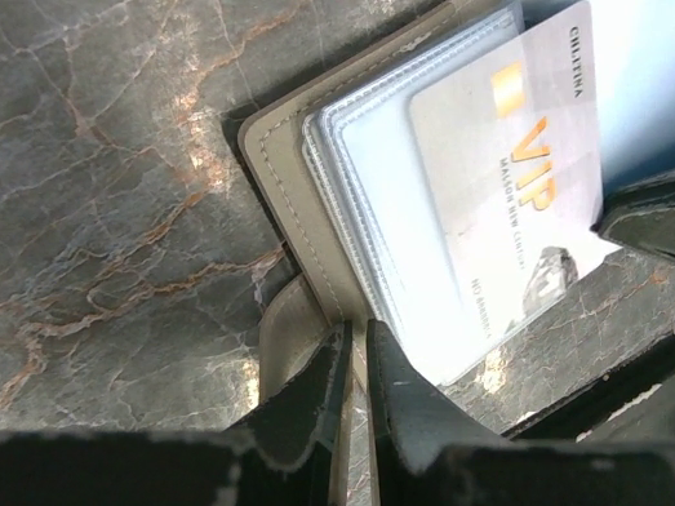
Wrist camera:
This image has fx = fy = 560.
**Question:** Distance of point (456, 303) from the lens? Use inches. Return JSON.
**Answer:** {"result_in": 6.1}

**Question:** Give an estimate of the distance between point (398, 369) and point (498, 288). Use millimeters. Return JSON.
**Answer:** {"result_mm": 64}

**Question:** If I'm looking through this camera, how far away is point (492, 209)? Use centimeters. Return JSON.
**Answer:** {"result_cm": 14.4}

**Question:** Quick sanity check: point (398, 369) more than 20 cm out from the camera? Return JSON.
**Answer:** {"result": false}

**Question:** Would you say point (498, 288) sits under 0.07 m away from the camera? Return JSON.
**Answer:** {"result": false}

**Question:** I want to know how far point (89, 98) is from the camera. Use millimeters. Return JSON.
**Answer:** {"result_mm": 101}

